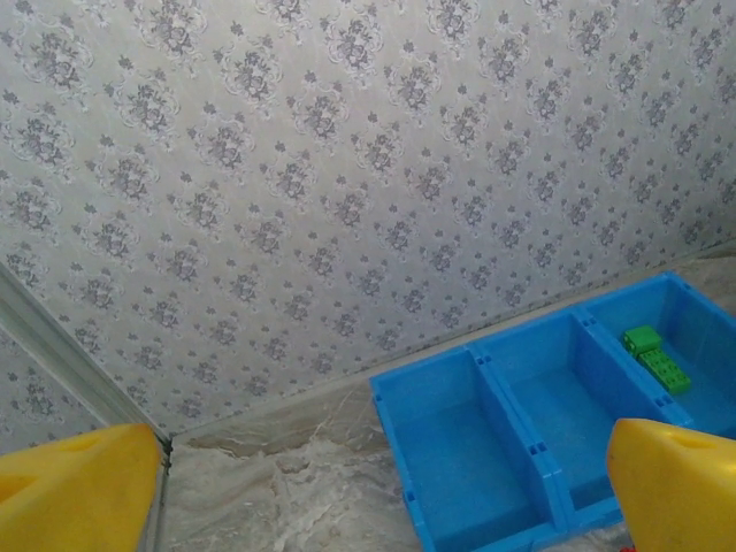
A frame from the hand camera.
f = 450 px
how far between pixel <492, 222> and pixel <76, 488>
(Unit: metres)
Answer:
0.660 meters
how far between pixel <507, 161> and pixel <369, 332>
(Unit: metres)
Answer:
0.341 meters
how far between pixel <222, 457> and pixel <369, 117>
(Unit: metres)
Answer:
0.551 meters
